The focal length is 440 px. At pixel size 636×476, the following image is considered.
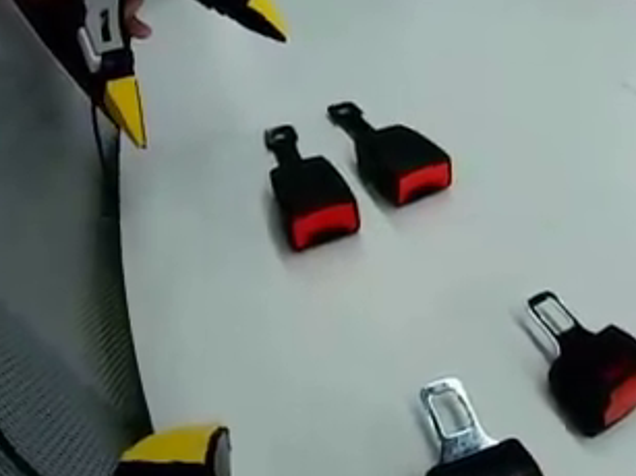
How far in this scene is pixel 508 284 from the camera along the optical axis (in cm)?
27.0

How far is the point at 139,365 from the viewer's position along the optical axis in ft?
0.85

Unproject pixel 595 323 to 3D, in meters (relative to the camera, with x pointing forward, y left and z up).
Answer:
(0.236, -0.174, -0.056)

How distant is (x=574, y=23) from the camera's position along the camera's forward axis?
65.0cm

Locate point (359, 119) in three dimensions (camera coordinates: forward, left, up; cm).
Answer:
(41.4, -3.6, 11.4)

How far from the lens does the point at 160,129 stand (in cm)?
47.4

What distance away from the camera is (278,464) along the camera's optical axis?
0.21 meters

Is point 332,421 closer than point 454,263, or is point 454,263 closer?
point 332,421

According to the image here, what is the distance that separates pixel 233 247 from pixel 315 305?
0.09m

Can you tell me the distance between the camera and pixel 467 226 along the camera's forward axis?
1.026ft

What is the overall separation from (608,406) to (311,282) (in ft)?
0.64

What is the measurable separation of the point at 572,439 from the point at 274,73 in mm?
517

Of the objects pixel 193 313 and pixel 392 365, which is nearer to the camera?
pixel 392 365

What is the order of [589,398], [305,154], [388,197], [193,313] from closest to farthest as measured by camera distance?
[589,398] → [193,313] → [388,197] → [305,154]

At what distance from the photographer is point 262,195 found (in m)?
0.36

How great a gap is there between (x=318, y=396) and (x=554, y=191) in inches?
10.11

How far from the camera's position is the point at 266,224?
1.110ft

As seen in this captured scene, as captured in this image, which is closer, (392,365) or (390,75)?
(392,365)

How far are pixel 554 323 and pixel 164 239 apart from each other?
0.956 feet

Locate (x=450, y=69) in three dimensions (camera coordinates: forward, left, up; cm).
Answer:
(50.5, -15.5, 21.3)

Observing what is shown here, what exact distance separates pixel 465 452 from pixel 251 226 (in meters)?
0.22

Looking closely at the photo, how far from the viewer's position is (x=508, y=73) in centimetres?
49.5

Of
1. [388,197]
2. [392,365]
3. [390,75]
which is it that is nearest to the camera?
[392,365]
